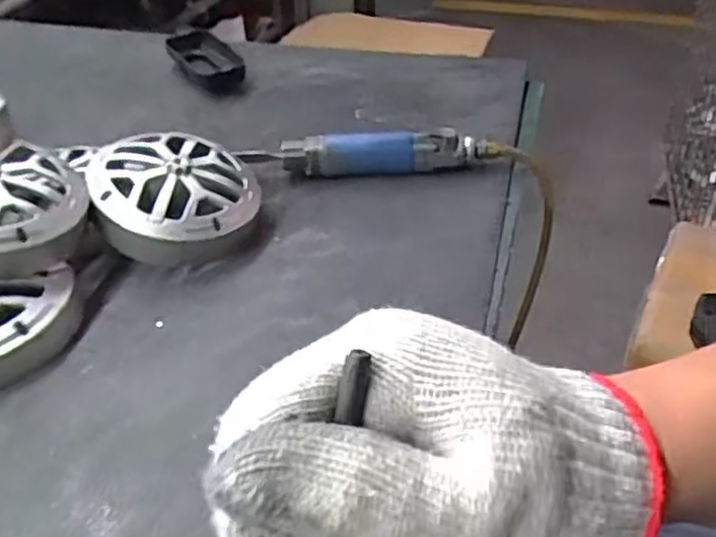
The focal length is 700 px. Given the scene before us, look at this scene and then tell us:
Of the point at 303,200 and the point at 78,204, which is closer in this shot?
the point at 78,204

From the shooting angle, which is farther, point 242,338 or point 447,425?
point 242,338

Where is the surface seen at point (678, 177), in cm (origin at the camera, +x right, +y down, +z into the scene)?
(71.4, -20.2, 156.3)

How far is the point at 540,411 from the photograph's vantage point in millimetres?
188

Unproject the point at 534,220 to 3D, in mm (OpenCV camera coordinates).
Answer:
(142, -39, 564)

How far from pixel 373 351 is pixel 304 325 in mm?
273

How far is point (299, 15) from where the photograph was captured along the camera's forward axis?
2005 mm

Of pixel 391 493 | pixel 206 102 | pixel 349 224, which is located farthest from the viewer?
pixel 206 102

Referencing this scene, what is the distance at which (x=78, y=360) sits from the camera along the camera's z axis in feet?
1.41

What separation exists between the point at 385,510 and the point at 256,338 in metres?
0.28

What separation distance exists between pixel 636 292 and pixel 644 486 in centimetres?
157.6

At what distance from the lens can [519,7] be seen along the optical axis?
98.93 inches

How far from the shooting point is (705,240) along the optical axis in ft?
2.25

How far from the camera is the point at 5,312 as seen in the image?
41.7 centimetres

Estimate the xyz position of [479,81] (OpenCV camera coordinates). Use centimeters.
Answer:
(11.8, -18.1, 68.1)

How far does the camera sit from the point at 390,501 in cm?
16.7

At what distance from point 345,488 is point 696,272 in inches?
22.41

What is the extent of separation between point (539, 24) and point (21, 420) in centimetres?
254.5

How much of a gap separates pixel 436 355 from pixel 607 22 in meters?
2.61

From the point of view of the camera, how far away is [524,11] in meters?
2.57

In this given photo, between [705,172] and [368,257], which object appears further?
[705,172]

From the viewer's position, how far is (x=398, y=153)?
1.841 ft

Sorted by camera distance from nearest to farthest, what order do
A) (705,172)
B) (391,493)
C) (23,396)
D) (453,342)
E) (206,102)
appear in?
(391,493) → (453,342) → (23,396) → (206,102) → (705,172)
